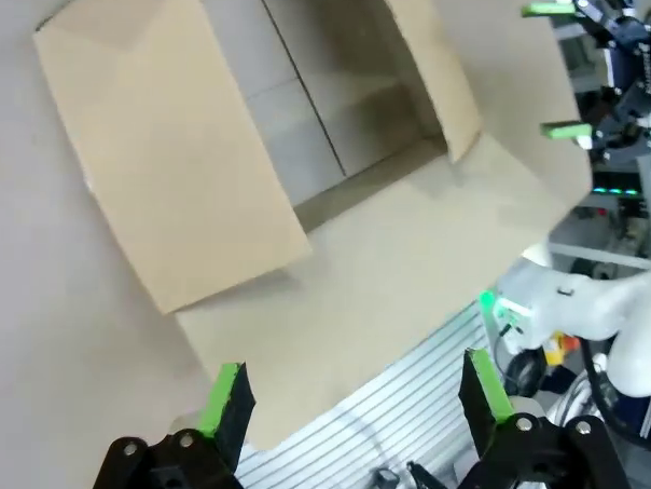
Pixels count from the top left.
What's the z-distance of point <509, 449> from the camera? 8.3 centimeters
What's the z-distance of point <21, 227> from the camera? 29.7 centimeters
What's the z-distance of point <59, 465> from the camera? 32.4 centimeters
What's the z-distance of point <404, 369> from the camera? 69.7 centimeters
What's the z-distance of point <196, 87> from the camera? 22.7 centimeters
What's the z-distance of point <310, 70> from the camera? 40.8 centimeters
